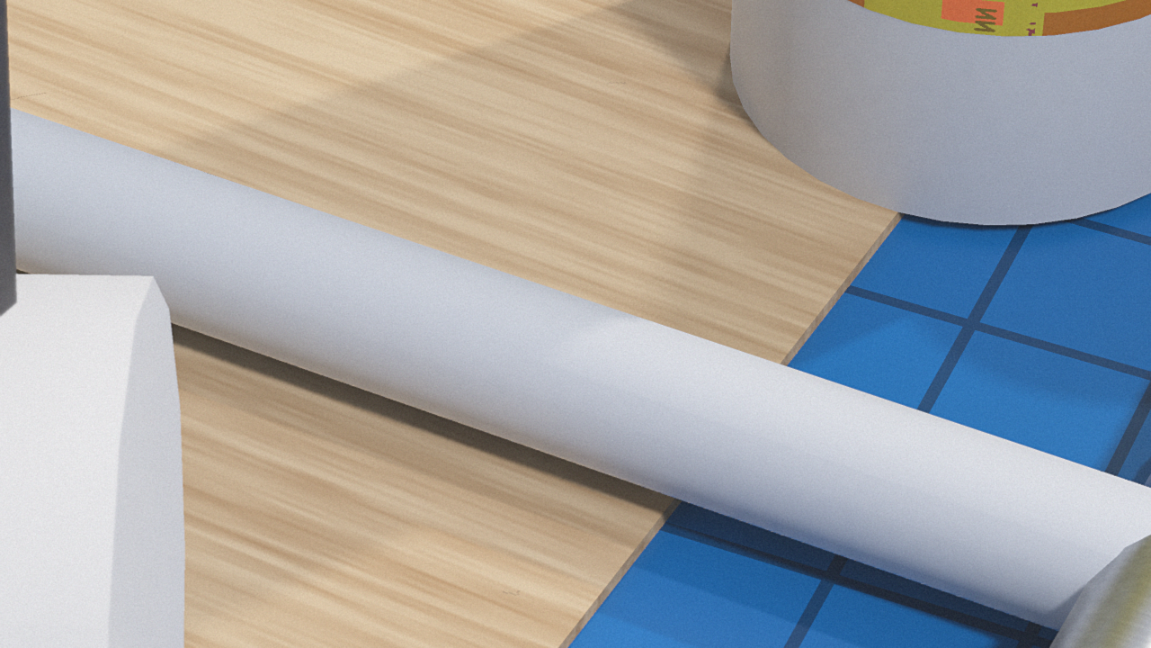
Give the depth of the spot at (36, 165) relative to the camera. Reply in plain English.
Judging by eye, the spot at (36, 165) is 71.4 cm from the camera.
How far apart, point to point, are the spot at (865, 481) and the spot at (63, 364)? Reply in plain English.
Between the spot at (865, 481) and the spot at (63, 364), the distance is 27.8 cm.
Between the spot at (63, 364) and the spot at (865, 481), how much farther out is the latter? Reply in plain English.
The depth of the spot at (865, 481) minus the depth of the spot at (63, 364) comes out to 26.3 cm.
Depth ordering question: the spot at (368, 453) in front of the spot at (134, 319) relative to the camera? Write 1 for yes and 0 for no.
0
Let me know the depth of the spot at (63, 607). Reply in plain English.
From where the picture was taken, the spot at (63, 607) is about 38.8 cm away.
